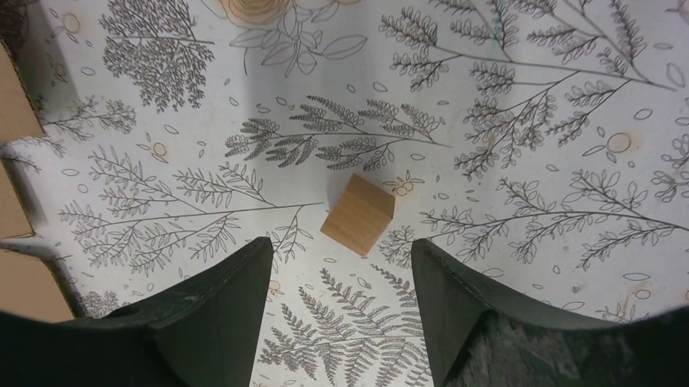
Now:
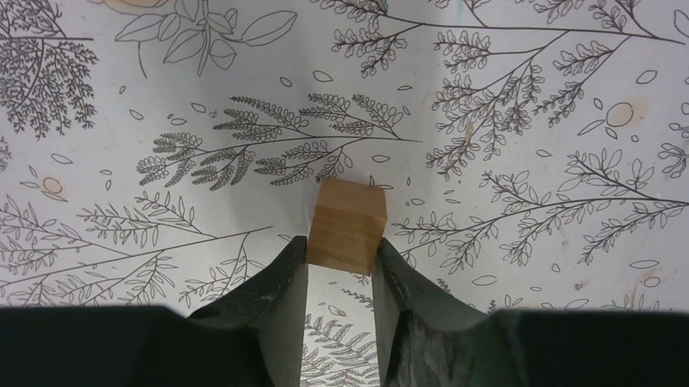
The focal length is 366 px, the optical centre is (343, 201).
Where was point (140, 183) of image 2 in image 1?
[225, 155]
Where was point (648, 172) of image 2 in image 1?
[642, 194]
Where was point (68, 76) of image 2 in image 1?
[190, 68]
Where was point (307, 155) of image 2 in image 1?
[358, 147]
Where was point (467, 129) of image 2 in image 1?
[489, 140]
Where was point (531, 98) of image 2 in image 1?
[544, 122]
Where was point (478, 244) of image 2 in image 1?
[491, 239]
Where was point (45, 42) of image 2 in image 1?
[179, 42]
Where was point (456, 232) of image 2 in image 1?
[472, 226]
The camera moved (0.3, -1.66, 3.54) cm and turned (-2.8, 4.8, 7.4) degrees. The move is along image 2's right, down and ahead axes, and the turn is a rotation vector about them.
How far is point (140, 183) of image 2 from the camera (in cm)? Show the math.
Same point in image 1: (225, 155)
Lens distortion: small
With the camera's turn undone = (225, 155) rotated by (2.8, -4.8, -7.4) degrees = (183, 153)
Disparity in x = 183 - 140 = 43 px
Pixels from centre = 183 - 343 = -160 px
Depth = (focal length * move right - pixels from centre * move ahead) / disparity = (366 * 0.3 - (-160) * 3.54) / 43 = (109.8 - (-566.4)) / 43 = 676.2 / 43 = 15.7 cm
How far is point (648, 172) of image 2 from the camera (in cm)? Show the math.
Same point in image 1: (642, 194)
Lens distortion: small
With the camera's turn undone = (642, 194) rotated by (2.8, -4.8, -7.4) degrees = (591, 143)
Disparity in x = 591 - 648 = -57 px
Pixels from centre = 591 - 343 = 248 px
Depth = (focal length * move right - pixels from centre * move ahead) / disparity = (366 * 0.3 - 248 * 3.54) / (-57) = (109.8 - 877.92) / (-57) = -768.12 / (-57) = 13.5 cm
